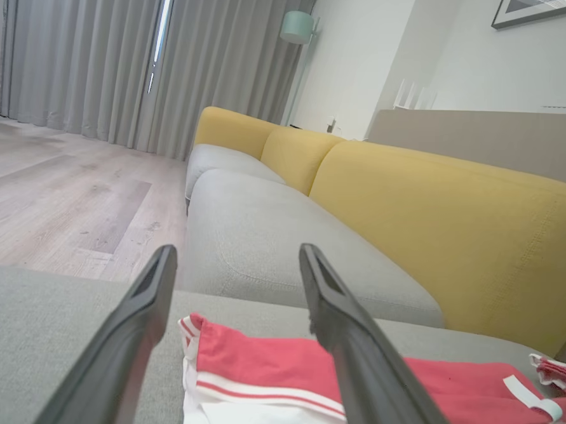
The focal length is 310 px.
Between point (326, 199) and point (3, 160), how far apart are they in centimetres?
191.8

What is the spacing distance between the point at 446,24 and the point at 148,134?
2.77 m

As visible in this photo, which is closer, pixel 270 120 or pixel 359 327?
pixel 359 327

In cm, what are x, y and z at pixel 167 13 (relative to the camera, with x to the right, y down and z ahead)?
(-115.4, -199.8, 303.1)

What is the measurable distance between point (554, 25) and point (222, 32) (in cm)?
277.1

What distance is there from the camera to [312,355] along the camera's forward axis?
27.0 centimetres

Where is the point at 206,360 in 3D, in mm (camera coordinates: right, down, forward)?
(-59, 116, 228)

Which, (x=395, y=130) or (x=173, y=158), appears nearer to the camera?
(x=395, y=130)

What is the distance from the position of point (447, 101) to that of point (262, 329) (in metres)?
1.83

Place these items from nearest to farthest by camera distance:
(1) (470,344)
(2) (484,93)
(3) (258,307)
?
(3) (258,307)
(1) (470,344)
(2) (484,93)

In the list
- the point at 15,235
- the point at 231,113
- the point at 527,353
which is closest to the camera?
the point at 527,353

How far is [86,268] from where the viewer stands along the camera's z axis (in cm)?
93.8

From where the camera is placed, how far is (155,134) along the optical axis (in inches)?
130.33

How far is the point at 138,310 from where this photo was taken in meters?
0.07

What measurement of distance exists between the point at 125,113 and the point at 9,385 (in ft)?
11.60

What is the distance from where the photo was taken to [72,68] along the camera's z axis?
2888 mm

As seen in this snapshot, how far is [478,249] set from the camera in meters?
0.78

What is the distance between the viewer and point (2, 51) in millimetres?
2664

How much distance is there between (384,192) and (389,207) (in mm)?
77

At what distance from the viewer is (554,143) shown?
990 millimetres

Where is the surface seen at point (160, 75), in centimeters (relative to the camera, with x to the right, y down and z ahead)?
(-128.7, -144.0, 316.6)

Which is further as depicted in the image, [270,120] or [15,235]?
[270,120]

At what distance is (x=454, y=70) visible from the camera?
1.79m
